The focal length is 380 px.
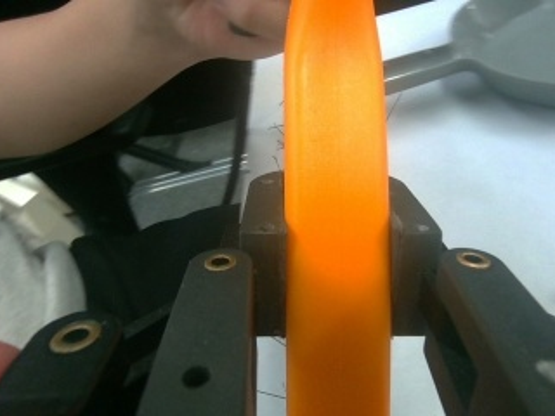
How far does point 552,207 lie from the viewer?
202 mm

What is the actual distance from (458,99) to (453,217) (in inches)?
4.60

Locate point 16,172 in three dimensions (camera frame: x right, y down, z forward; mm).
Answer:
(-260, -36, 387)

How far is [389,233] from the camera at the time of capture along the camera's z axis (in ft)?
0.26

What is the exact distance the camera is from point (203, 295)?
64mm

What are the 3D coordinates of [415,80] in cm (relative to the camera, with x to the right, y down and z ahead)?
(10.1, -9.3, 27.0)

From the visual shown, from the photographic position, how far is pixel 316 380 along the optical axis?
0.258 ft

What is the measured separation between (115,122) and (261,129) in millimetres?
126

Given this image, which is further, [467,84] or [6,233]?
[6,233]

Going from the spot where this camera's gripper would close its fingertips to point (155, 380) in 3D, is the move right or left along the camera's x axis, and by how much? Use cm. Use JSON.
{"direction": "left", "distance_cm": 3.0}

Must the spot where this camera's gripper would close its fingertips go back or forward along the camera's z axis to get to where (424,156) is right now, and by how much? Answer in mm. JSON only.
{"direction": "forward", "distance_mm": 144}

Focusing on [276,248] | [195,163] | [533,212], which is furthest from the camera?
[195,163]

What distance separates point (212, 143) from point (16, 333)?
4.434 ft

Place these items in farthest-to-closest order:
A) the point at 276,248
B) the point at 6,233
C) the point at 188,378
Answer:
the point at 6,233 > the point at 276,248 > the point at 188,378

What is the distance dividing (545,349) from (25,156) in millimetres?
424

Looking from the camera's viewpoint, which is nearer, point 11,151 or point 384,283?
point 384,283

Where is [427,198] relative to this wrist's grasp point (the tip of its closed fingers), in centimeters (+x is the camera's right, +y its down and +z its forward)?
(8.0, -1.2, 12.0)

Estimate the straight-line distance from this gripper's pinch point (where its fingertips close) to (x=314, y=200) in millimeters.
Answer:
40

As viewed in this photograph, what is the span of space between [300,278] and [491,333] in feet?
0.12

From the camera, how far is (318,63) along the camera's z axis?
0.07 meters

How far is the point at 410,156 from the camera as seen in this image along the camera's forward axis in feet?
0.85

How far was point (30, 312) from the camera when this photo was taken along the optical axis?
10.71 inches

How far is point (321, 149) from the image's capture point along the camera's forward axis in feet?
0.24

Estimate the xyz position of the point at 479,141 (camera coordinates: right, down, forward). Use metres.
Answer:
(0.138, -0.046, 0.250)

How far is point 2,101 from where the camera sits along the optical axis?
0.979 feet

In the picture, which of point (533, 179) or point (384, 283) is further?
point (533, 179)

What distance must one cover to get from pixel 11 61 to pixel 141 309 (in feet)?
0.70
